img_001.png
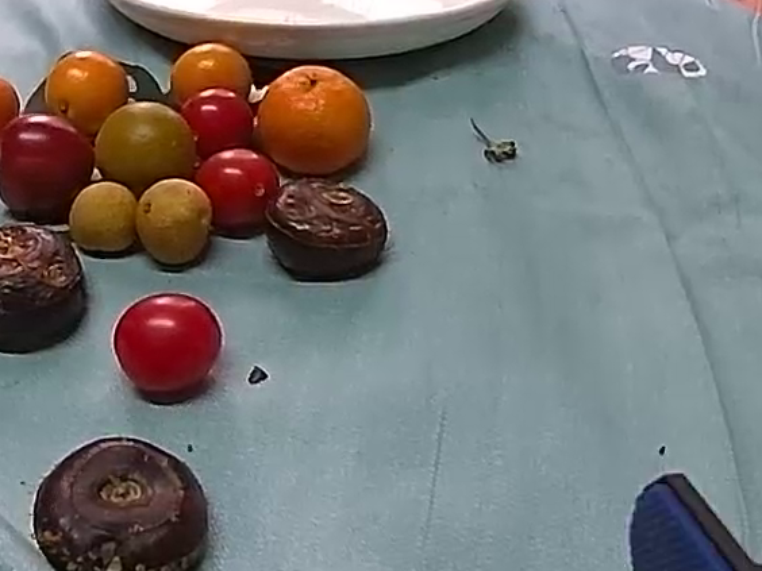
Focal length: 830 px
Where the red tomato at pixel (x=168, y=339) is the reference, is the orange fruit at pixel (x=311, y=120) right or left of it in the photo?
Right
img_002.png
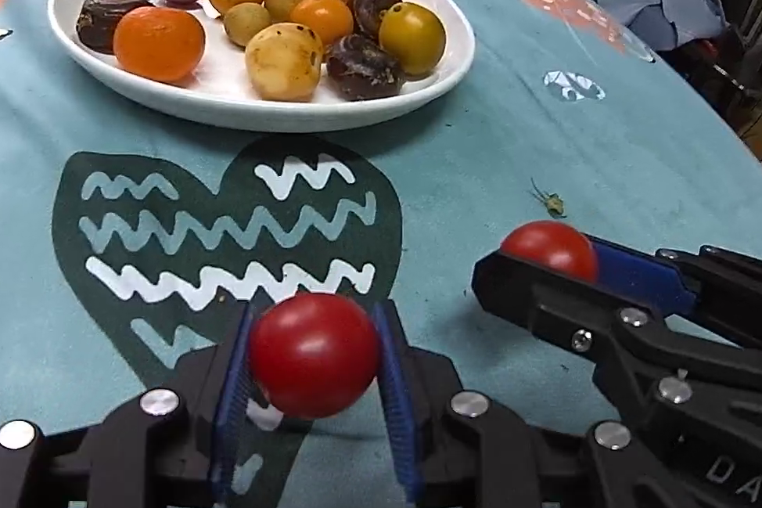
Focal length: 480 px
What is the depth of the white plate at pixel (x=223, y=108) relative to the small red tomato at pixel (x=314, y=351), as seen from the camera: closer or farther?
Farther
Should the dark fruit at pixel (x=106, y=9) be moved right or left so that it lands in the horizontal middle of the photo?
Right
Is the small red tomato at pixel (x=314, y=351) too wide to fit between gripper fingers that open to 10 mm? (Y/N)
Y
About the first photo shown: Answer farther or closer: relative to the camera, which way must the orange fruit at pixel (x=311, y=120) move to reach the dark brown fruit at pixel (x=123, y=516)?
Closer
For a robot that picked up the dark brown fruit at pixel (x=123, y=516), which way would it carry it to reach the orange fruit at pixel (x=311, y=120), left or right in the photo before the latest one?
Right
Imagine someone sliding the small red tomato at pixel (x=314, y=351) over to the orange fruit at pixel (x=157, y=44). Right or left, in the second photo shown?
Left
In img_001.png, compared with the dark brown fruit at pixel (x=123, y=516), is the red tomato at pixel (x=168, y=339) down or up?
Up
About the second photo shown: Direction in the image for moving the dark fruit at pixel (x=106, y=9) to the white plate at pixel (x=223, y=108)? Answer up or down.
Down
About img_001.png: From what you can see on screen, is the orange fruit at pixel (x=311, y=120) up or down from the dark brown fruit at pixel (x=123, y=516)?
Up
